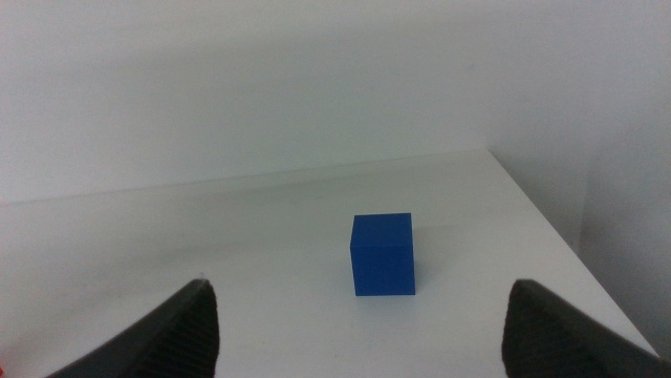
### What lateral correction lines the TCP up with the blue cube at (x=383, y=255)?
Right by 31 mm

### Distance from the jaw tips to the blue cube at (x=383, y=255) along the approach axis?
Approximately 231 mm

